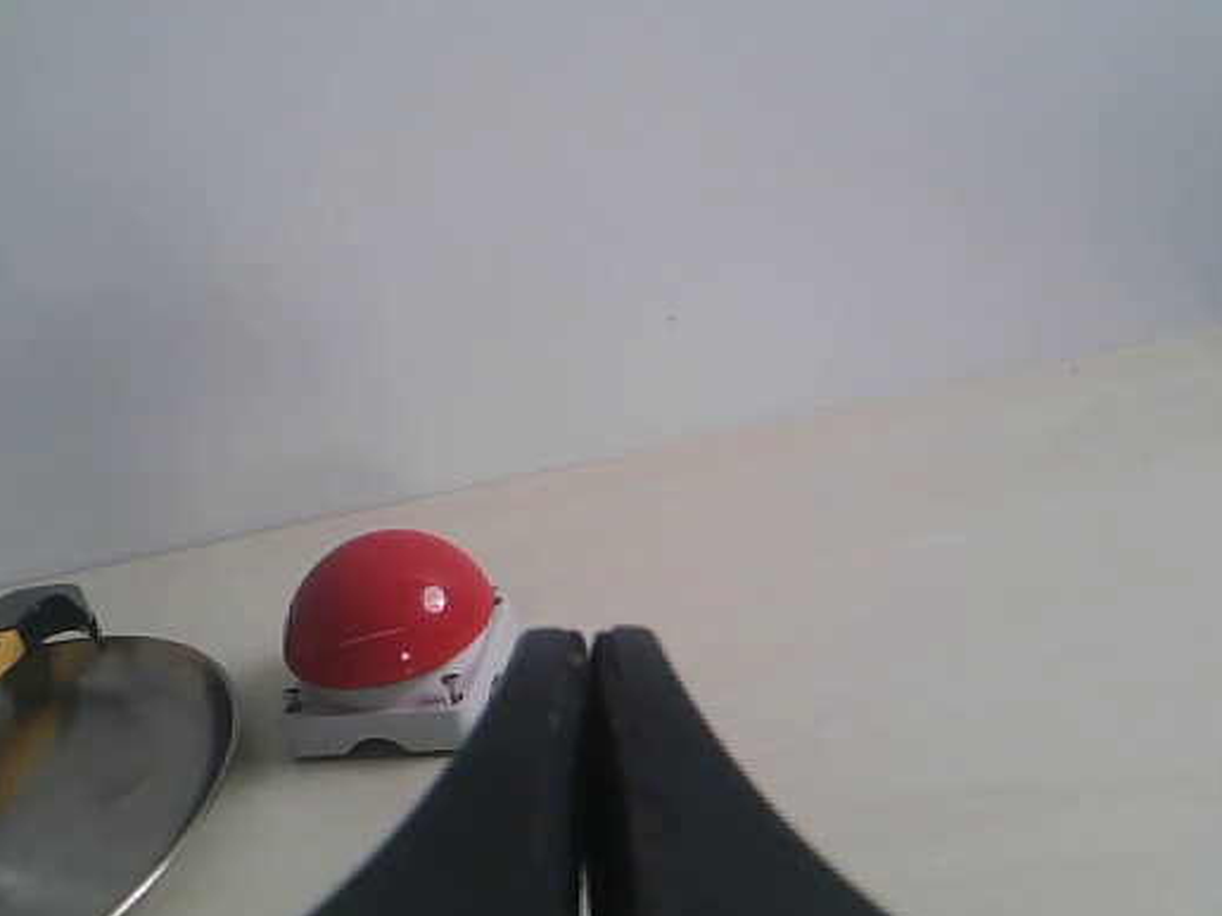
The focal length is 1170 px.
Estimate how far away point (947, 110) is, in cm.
65.1
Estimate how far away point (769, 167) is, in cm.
65.6
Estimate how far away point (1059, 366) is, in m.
0.701
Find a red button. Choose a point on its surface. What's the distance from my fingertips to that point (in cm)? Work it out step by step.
Where the fingertips would meet: pixel (578, 698), depth ≈ 12.0 cm
Red button: pixel (392, 601), depth ≈ 46.9 cm
Forward = object depth - fingertip depth = 46.9 - 12.0 = 34.9 cm
Right of the fingertips ≈ -7.6 cm
Down from the fingertips ≈ 5.4 cm
Total distance = √(forward² + right² + down²) = √(34.9² + (-7.6)² + 5.4²) = 36.1 cm
